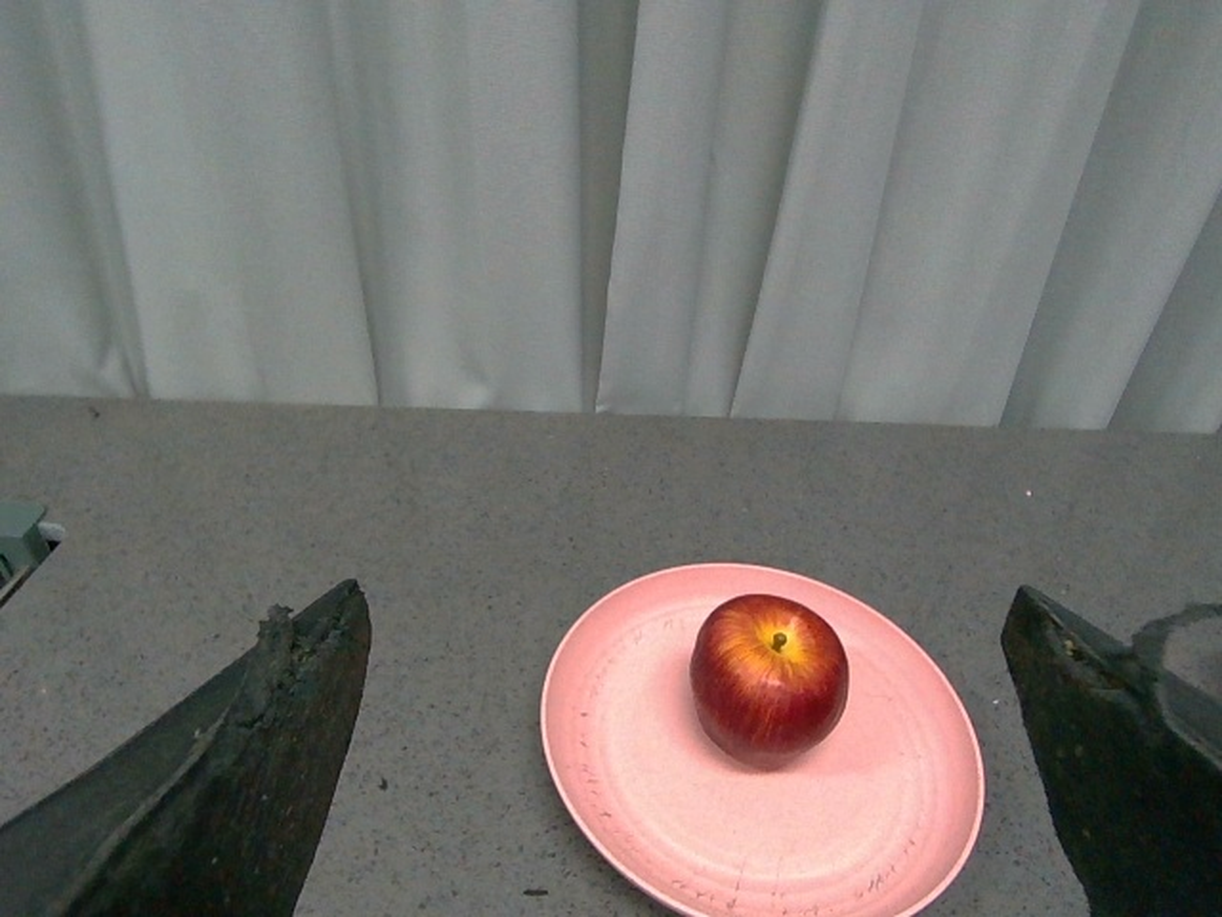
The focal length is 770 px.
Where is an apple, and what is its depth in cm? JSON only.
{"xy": [768, 681], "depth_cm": 35.8}
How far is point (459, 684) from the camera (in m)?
0.434
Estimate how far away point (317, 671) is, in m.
0.082
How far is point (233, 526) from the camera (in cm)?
54.2
